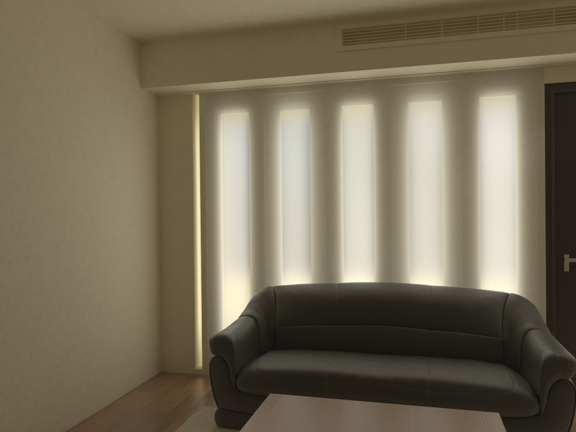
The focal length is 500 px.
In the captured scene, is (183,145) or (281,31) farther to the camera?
(183,145)

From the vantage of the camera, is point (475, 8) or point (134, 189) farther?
point (134, 189)

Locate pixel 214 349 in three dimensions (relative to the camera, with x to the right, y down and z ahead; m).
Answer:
(-0.51, 0.92, 3.44)

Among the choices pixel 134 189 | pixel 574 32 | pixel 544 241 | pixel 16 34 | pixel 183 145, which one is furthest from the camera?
pixel 183 145

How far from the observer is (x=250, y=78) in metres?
4.15

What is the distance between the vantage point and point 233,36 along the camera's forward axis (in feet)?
13.7

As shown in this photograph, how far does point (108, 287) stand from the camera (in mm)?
3919

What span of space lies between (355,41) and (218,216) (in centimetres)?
192

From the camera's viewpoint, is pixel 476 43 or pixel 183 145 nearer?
pixel 476 43

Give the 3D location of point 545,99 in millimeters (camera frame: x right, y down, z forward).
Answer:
(1992, -904, 3861)

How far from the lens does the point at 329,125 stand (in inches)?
168

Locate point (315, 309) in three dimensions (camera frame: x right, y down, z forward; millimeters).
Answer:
(217, 726, 3888)

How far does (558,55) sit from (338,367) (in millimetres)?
2711

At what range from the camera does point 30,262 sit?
3.13m

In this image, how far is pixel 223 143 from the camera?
178 inches

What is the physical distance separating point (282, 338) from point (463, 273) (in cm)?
154

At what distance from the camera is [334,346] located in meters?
3.82

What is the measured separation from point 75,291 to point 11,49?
64.5 inches

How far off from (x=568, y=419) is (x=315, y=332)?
173 cm

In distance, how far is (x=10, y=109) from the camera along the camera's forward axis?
300cm

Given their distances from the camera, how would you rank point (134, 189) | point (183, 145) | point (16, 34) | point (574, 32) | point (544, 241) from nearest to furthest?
point (16, 34), point (574, 32), point (544, 241), point (134, 189), point (183, 145)

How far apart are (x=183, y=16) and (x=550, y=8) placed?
2.69 meters

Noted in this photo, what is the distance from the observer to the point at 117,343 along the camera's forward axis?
4.03 m
